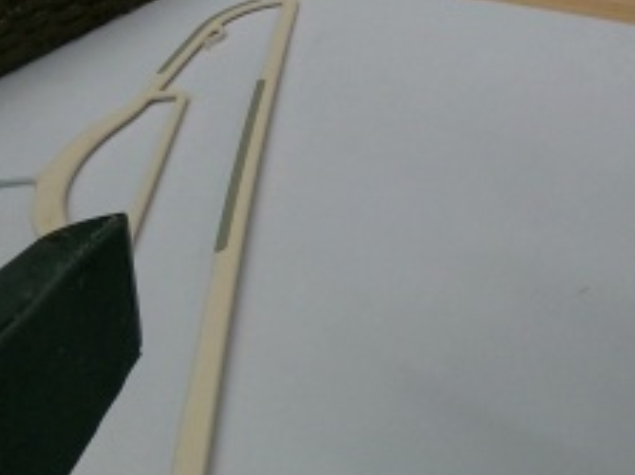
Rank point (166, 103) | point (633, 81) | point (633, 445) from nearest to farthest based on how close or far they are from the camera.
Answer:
point (633, 445), point (633, 81), point (166, 103)

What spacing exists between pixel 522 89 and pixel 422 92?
0.185ft

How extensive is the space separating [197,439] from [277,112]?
20.4 cm

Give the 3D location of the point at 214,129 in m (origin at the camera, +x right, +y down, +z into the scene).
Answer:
(-0.059, -0.063, 0.363)

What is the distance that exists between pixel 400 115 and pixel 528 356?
167mm

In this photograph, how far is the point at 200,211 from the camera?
1.021ft

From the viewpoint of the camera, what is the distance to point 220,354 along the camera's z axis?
0.800ft

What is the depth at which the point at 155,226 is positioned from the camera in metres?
0.310

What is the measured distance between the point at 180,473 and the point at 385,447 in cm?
6.9

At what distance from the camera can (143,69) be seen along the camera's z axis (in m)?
0.433

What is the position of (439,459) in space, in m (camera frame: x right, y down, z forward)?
(0.040, 0.071, 0.201)

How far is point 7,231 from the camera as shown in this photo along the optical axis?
0.328 meters

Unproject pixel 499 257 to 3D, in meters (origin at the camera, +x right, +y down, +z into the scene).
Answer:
(0.076, 0.008, 0.255)

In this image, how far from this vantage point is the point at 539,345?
0.222m

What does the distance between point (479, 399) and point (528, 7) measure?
11.89 inches

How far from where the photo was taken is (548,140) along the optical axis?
30.3cm

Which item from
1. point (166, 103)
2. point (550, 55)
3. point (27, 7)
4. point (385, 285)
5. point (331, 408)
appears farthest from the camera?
point (27, 7)

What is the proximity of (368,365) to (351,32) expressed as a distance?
0.270 m

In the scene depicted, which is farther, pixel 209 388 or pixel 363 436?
pixel 209 388

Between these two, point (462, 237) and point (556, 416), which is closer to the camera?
point (556, 416)

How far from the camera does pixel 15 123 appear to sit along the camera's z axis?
0.407 m

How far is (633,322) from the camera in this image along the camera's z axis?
0.222 meters

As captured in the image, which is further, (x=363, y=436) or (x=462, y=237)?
(x=462, y=237)
